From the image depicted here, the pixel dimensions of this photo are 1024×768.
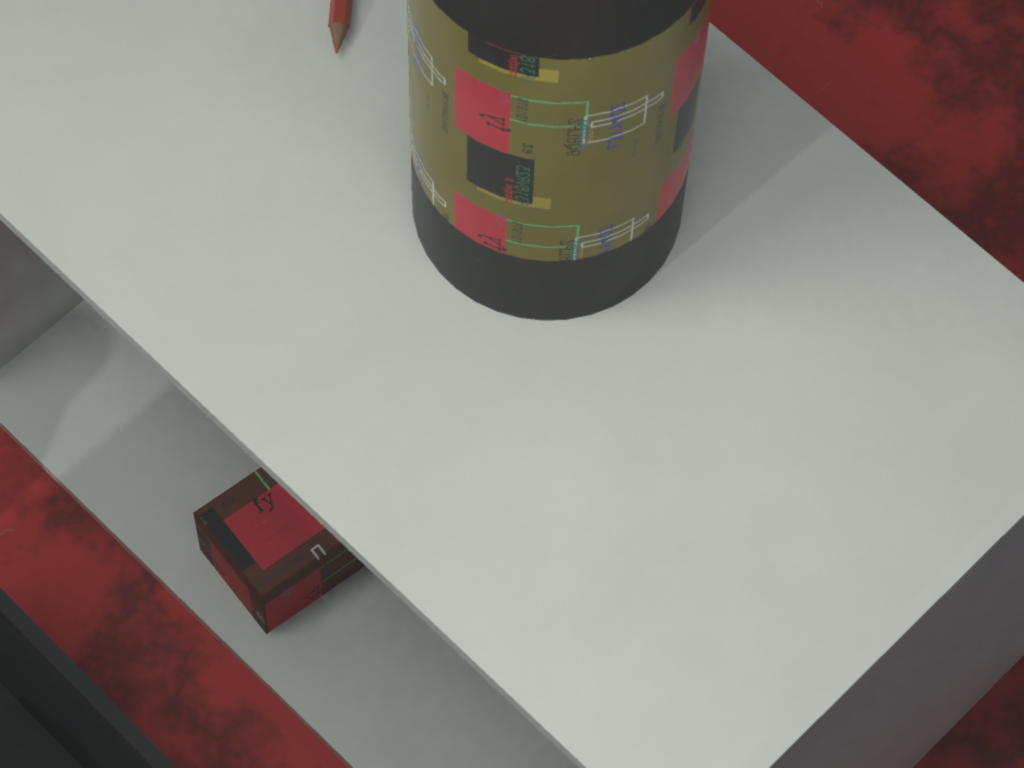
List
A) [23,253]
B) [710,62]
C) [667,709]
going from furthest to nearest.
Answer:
[23,253], [710,62], [667,709]

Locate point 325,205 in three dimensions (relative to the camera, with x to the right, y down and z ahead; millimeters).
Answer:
(-60, -58, 977)

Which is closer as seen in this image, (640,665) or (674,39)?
(674,39)

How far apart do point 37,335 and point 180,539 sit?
107 millimetres

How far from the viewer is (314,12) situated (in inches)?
39.73

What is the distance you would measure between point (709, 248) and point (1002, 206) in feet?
1.024

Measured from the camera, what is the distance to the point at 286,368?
3.119ft

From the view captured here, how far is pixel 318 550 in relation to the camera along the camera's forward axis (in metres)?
1.130

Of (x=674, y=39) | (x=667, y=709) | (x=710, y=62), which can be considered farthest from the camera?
(x=710, y=62)

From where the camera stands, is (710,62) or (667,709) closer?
(667,709)

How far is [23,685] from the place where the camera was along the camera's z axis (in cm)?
110.8

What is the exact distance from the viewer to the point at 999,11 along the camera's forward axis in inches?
50.88

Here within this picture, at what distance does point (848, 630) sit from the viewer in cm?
91.5

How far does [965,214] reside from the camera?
49.14 inches

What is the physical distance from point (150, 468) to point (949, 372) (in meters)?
0.365

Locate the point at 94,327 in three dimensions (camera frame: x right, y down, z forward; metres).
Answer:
(-0.168, -0.023, 1.211)

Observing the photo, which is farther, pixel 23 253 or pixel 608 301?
pixel 23 253

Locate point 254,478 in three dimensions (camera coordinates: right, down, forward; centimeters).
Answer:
(-9.8, 3.6, 114.2)

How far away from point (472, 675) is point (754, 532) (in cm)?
24.6

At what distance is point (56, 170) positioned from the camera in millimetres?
981

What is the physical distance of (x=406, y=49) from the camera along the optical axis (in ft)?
3.292

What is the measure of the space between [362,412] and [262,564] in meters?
0.197

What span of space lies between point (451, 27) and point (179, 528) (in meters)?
0.394
